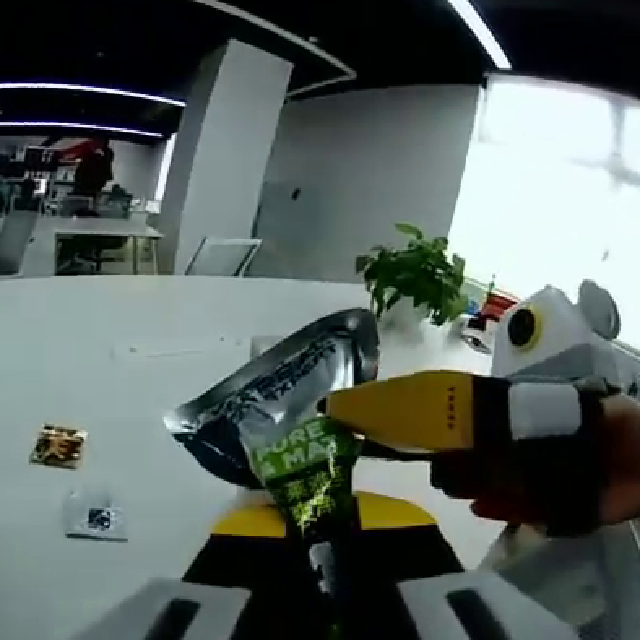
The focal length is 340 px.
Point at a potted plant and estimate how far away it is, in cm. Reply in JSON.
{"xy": [419, 275], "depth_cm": 100.5}
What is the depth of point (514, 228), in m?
2.123
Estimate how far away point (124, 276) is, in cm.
98.3
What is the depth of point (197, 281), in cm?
111.0
